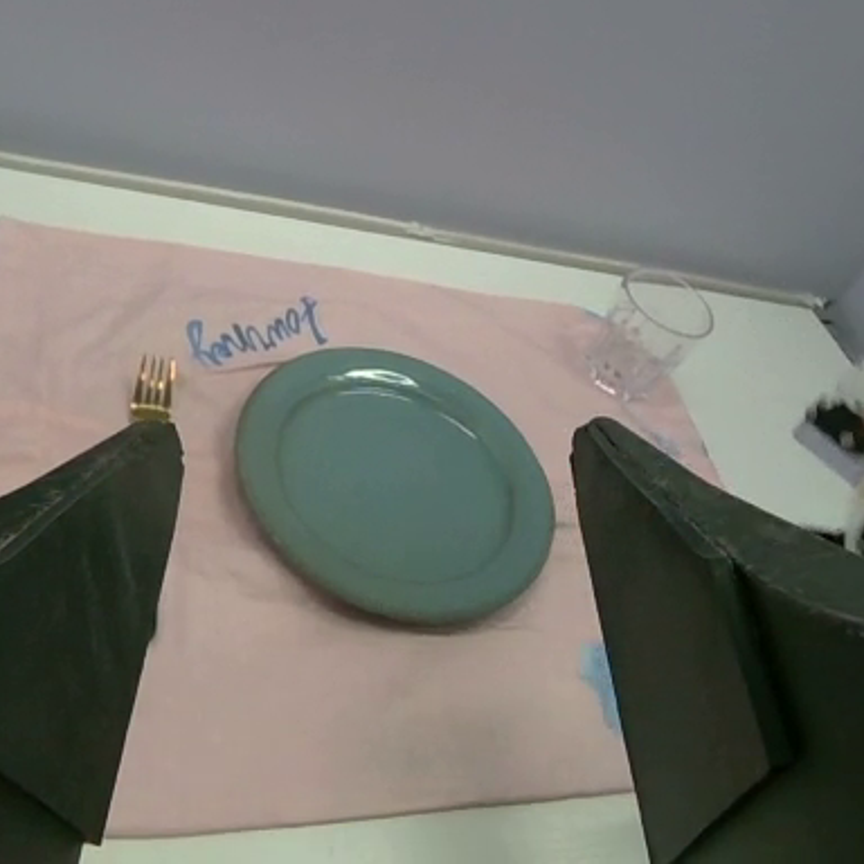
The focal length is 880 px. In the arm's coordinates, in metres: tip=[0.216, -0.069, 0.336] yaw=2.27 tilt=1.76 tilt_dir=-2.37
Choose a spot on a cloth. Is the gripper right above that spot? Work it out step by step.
Cloth: at (286, 707)
Where the gripper would land: below the image
Error right in the image ≈ 0.056 m
Error up in the image ≈ 0.121 m
Image right, in the arm's axes = (cos(yaw), sin(yaw)) = (cos(2.27), sin(2.27)) = (-0.644, 0.765)
Image up, in the arm's axes = (-sin(yaw), cos(yaw)) = (-0.765, -0.644)
Move = error right × image right + error up × image up = 0.056 × (-0.644, 0.765) + 0.121 × (-0.765, -0.644) = (-0.129, -0.035) m
Goal = tip + move = (0.216, -0.069) + (-0.129, -0.035) = (0.087, -0.104) m
Length of the move = √((-0.129)² + (-0.035)²) = 0.134 m
Lined up (within 0.02 m)? 0.134 ≥ 0.02, so no
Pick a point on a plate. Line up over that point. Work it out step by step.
Plate: at (392, 482)
Where the gripper would land: below the image
Error right in the image ≈ 0.107 m
Error up in the image ≈ 0.280 m
Image right, in the arm's axes = (cos(yaw), sin(yaw)) = (cos(2.27), sin(2.27)) = (-0.644, 0.765)
Image up, in the arm's axes = (-sin(yaw), cos(yaw)) = (-0.765, -0.644)
Move = error right × image right + error up × image up = 0.107 × (-0.644, 0.765) + 0.280 × (-0.765, -0.644) = (-0.283, -0.098) m
Goal = tip + move = (0.216, -0.069) + (-0.283, -0.098) = (-0.067, -0.167) m
Length of the move = √((-0.283)² + (-0.098)²) = 0.299 m
Already lined up (within 0.02 m)? 0.299 ≥ 0.02, so no
